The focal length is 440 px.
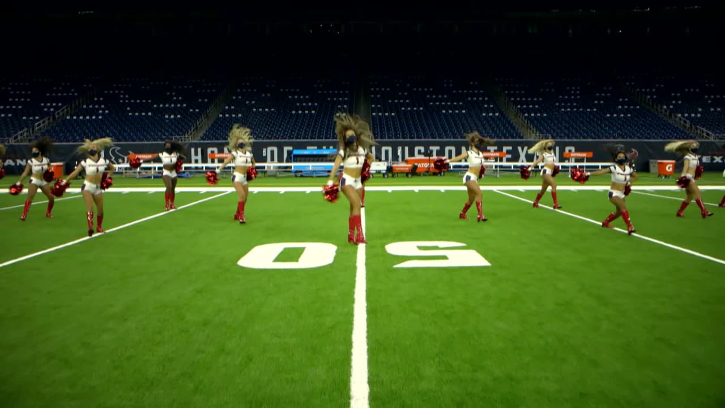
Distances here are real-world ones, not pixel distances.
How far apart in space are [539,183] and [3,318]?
2333cm

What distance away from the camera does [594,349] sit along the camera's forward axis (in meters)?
3.79

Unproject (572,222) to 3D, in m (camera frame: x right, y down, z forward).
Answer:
(5.06, 0.46, 10.70)

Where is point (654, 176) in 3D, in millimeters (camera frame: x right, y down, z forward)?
(19124, -1799, 29062)

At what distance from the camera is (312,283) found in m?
5.86

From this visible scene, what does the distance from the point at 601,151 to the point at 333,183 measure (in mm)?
31946

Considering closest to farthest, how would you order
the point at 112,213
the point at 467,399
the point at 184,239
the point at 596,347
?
the point at 467,399, the point at 596,347, the point at 184,239, the point at 112,213

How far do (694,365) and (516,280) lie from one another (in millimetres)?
2529

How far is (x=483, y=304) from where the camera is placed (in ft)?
16.3

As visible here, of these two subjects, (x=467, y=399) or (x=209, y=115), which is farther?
(x=209, y=115)

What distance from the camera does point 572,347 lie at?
3.83 meters

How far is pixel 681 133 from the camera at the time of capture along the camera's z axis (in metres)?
35.3

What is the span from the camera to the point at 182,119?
1495 inches

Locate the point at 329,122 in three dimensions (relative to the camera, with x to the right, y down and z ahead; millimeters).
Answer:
(-2782, -6871, 37250)

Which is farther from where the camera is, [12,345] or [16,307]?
[16,307]

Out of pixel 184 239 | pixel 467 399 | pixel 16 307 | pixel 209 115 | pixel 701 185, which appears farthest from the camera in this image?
pixel 209 115

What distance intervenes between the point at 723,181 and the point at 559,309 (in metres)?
26.1

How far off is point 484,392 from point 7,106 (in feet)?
162

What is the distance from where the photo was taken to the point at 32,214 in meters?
12.7

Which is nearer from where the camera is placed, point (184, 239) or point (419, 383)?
point (419, 383)

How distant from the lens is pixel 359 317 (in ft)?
15.1

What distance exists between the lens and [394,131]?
35.8 meters

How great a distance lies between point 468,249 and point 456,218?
12.4 ft
